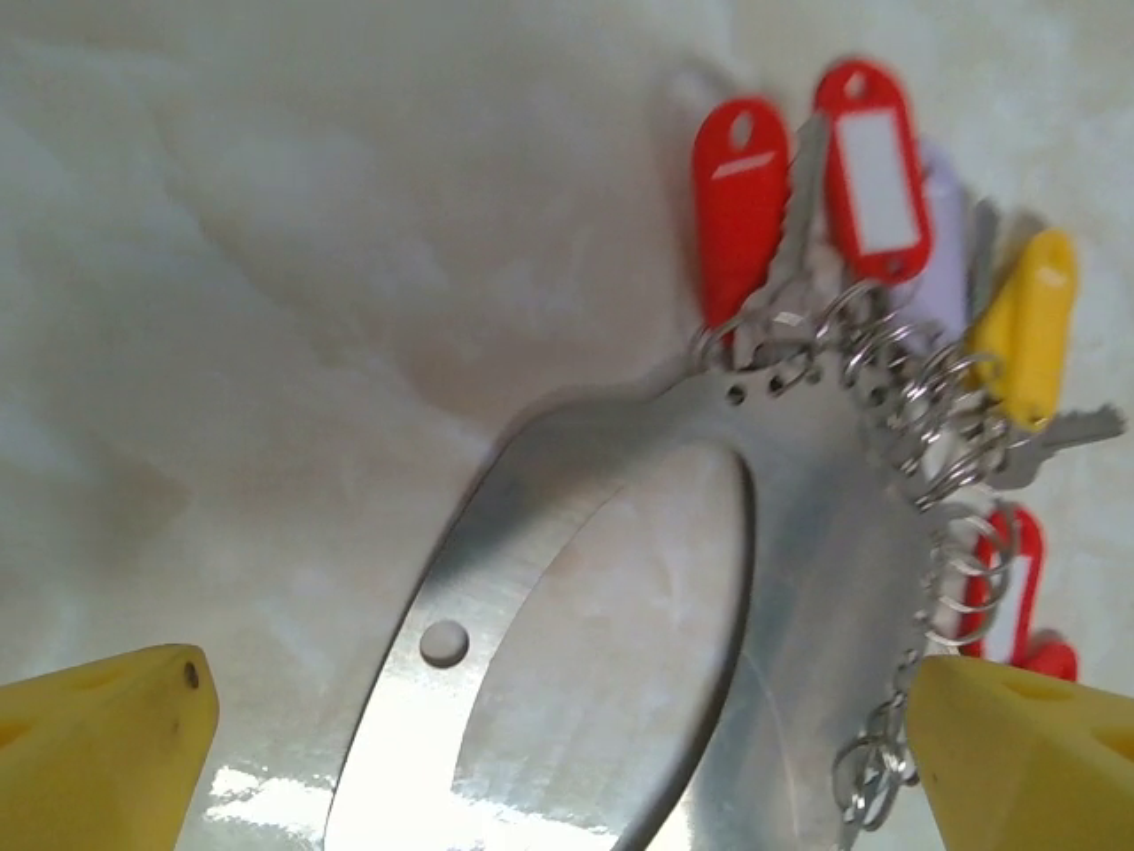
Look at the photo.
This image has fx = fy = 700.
real length of the red-tagged key at (876,199): 4.9 cm
camera depth of the red-tagged key at (876,199): 15.2 cm
